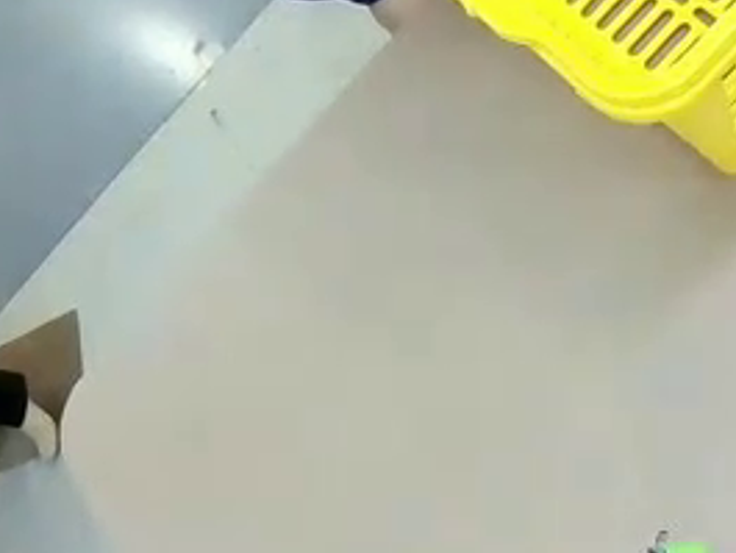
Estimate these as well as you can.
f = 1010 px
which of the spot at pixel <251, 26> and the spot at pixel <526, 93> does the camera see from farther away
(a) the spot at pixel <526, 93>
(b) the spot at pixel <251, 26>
b
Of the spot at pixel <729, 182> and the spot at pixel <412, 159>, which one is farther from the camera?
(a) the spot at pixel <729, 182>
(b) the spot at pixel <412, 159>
b
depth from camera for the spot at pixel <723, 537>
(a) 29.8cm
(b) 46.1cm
b
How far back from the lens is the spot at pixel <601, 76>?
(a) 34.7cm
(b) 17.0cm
a
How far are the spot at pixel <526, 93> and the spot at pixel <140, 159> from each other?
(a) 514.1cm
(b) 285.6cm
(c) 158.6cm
c
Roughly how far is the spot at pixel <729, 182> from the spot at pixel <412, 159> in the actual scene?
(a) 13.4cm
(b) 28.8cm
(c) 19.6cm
c
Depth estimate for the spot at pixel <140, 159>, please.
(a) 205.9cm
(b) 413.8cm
a
